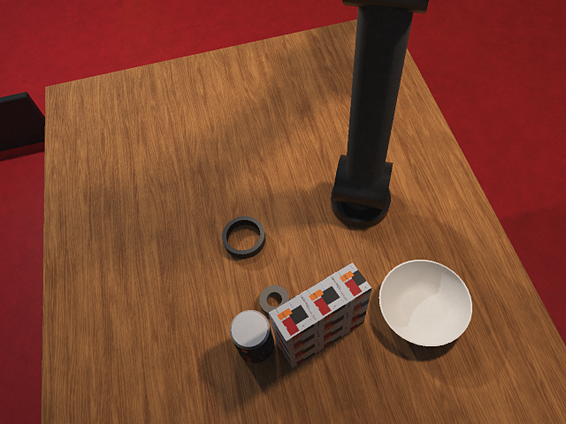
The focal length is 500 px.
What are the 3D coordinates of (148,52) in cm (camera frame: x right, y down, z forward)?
(-65.7, -77.7, 243.0)

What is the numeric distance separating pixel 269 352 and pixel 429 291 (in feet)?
1.157

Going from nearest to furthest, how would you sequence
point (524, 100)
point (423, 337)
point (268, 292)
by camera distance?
1. point (423, 337)
2. point (268, 292)
3. point (524, 100)

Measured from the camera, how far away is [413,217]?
1126 millimetres

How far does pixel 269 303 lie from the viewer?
3.433ft

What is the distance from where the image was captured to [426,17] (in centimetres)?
242.4

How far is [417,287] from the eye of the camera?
3.403 ft

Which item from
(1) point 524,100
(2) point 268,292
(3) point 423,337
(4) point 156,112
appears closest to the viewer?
(3) point 423,337

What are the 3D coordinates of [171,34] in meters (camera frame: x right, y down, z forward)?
(-0.557, -0.888, 2.487)

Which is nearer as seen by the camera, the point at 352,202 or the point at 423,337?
the point at 423,337

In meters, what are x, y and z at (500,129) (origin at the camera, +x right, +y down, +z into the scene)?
(0.898, -0.341, 2.055)

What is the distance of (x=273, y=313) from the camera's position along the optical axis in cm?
83.7

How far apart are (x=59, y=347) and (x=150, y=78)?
2.499 ft

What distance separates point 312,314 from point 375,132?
0.336 m

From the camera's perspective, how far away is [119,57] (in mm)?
2424

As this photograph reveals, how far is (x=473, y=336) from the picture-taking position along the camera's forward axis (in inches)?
38.71

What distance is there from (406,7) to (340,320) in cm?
52.5

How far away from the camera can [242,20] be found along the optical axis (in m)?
2.501

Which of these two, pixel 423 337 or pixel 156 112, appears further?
pixel 156 112

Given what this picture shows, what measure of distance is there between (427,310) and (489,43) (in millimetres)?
1752

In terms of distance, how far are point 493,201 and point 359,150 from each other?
45.67 inches

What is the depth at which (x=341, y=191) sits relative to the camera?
1042 mm

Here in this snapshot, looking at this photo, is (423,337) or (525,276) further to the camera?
(525,276)
